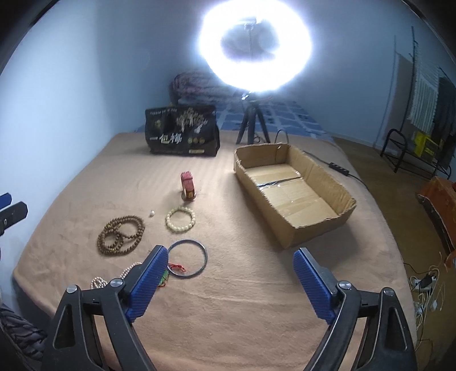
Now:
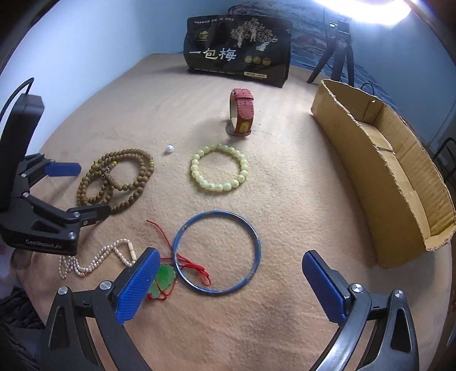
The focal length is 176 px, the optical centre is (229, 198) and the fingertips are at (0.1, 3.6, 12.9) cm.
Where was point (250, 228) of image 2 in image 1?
[200, 244]
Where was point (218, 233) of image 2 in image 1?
[185, 250]
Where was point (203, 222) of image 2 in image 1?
[177, 246]
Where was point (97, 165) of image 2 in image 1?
[109, 226]
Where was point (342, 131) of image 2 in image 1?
[246, 182]
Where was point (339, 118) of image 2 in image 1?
[243, 175]
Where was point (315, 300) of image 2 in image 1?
[242, 272]
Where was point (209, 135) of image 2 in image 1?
[173, 202]
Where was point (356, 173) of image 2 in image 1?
[258, 204]
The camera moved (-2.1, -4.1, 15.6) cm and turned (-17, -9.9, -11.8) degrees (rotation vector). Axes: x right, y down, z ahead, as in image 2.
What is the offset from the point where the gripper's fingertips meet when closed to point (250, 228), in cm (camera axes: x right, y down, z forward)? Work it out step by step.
In image 1: (200, 244)
Lens distortion: small
Without the rotation = (200, 244) rotated by (17, 9.9, 11.8) degrees = (228, 187)
Parallax in y = 187 − 228 = -41 px
Pixels from centre = 187 − 198 = -11 px
Depth = (focal length × move down − pixels from centre × move ahead) / parallax = (176 × (-4.1) − (-11) × 15.6) / (-41) = (-721.6 − (-171.6)) / (-41) = -550 / (-41) = 13.4 cm
Right of the camera = (x − centre x) × depth / focal length = (250 − 229) × 13.4 / 176 = 1.6 cm
Down from the camera = (y − centre y) × depth / focal length = (228 − 198) × 13.4 / 176 = 2.3 cm
From the fingertips = (right, down, depth) − fingertips = (1.6, 2.3, 13.4) − (0.1, 3.6, 12.9) = (1.5, -1.3, 0.5) cm
Would the fingertips close on that exact spot? maybe
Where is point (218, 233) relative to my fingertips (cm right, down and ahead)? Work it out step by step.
In image 1: (185, 250)
Lens distortion: small
Without the rotation = (185, 250) rotated by (17, 9.9, 11.8) degrees = (213, 190)
Parallax in y = 190 − 233 = -43 px
Pixels from centre = 190 − 198 = -8 px
Depth = (focal length × move down − pixels from centre × move ahead) / parallax = (176 × (-4.1) − (-8) × 15.6) / (-43) = (-721.6 − (-124.8)) / (-43) = -596.8 / (-43) = 13.9 cm
Right of the camera = (x − centre x) × depth / focal length = (218 − 229) × 13.9 / 176 = -0.9 cm
Down from the camera = (y − centre y) × depth / focal length = (233 − 198) × 13.9 / 176 = 2.8 cm
From the fingertips = (right, down, depth) − fingertips = (-0.9, 2.8, 13.9) − (0.1, 3.6, 12.9) = (-1.0, -0.8, 1.0) cm
Would the fingertips close on that exact spot? maybe
